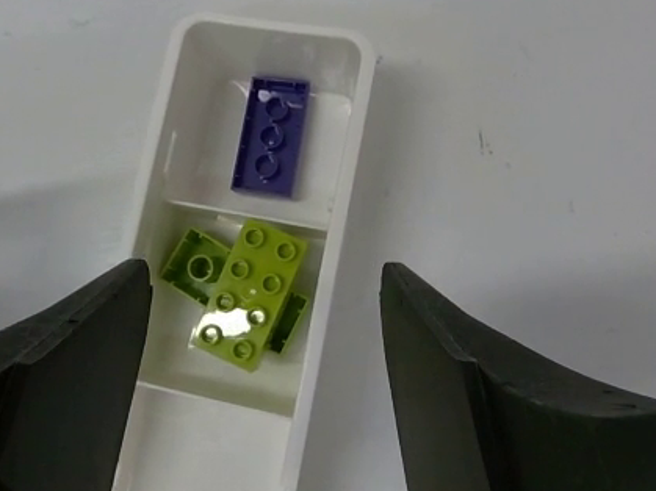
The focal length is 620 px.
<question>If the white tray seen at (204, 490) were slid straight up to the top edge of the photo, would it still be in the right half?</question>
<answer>no</answer>
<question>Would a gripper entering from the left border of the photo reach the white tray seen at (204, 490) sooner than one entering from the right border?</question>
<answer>yes</answer>
